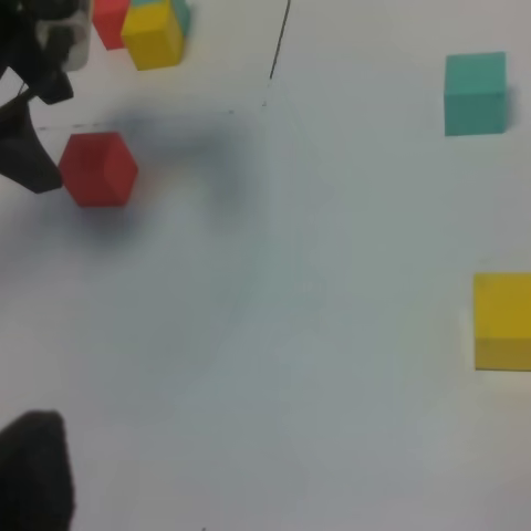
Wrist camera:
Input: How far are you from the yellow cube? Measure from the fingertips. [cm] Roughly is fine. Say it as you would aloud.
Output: twenty-four centimetres
